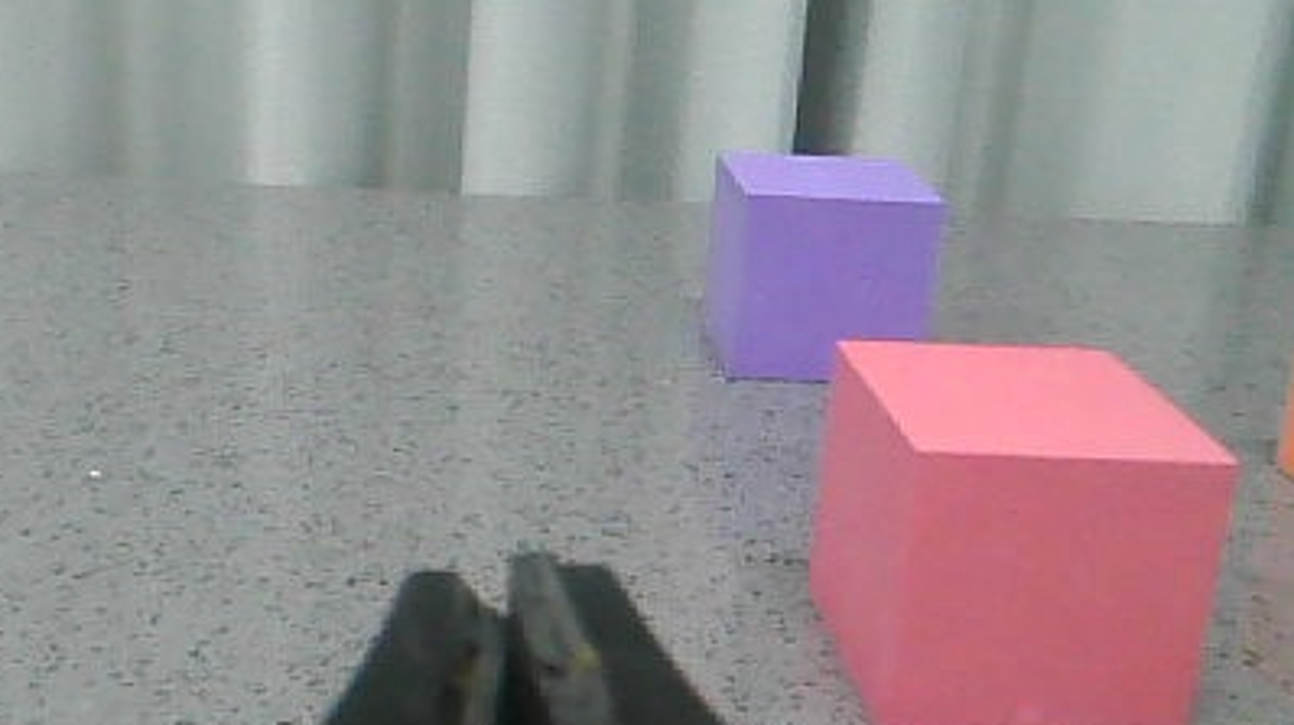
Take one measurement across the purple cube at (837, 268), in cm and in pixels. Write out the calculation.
Real span ≈ 6.8 cm
Endpoints: (711, 263), (935, 273)
Apparent span = √((935 - 711)² + (273 - 263)²) = 224 px
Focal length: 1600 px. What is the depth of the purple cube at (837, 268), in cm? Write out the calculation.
Distance = focal length · real span / apparent span = 1600 · 6.8 / 224 = 48.6 cm
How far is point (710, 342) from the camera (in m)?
0.516
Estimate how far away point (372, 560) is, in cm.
36.6
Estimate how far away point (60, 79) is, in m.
0.689
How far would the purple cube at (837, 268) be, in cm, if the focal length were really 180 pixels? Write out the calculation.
Distance = focal length · real span / apparent span = 180 · 6.8 / 224 = 5.5 cm
